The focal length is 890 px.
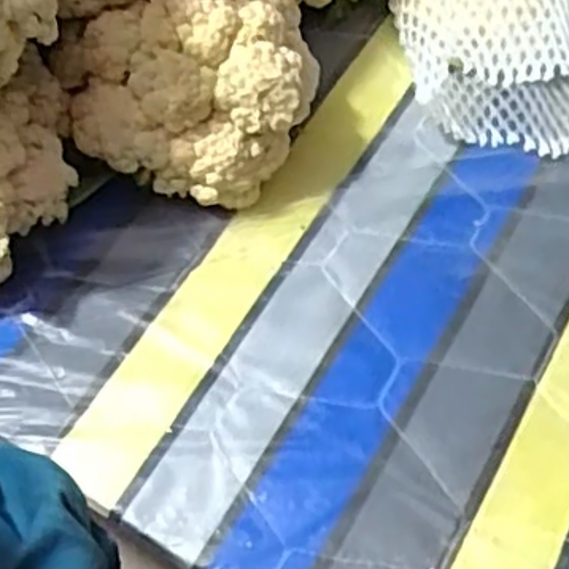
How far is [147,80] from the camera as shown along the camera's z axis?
55.9 centimetres

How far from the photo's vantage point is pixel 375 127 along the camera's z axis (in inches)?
26.65

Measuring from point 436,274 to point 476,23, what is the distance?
182 mm

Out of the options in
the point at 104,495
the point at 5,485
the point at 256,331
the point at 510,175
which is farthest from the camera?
the point at 510,175

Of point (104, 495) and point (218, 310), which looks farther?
point (218, 310)

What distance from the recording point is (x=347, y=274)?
2.013ft

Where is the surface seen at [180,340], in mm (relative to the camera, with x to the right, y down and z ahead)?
(-67, 36, 572)

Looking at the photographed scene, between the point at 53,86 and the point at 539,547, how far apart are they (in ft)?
1.319

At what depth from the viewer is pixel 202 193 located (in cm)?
59.7

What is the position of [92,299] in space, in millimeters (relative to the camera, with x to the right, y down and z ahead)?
(-126, 10, 576)

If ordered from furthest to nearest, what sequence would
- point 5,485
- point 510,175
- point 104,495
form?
point 510,175 → point 104,495 → point 5,485

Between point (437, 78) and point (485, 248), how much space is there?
0.124 m

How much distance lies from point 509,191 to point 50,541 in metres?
0.421

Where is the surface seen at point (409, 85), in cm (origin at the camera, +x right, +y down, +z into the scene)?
(9.2, -15.1, 69.2)

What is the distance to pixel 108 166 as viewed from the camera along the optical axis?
596 millimetres

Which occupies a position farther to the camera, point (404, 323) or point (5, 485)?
point (404, 323)

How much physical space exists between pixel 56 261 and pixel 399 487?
25.9 centimetres

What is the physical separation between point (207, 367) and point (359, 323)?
0.104 metres

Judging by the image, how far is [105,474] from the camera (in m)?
0.521

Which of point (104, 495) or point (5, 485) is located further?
point (104, 495)

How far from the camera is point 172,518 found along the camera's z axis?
1.689 ft

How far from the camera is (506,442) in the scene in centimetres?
56.7

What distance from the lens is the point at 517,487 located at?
55.5 centimetres
